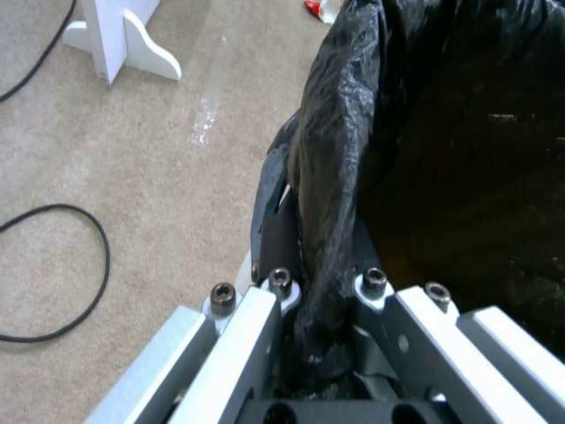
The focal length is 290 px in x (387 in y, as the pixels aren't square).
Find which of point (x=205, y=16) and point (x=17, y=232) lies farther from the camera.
Point (x=205, y=16).
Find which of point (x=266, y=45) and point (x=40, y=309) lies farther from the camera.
Point (x=266, y=45).
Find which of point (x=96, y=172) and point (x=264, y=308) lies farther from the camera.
Point (x=96, y=172).
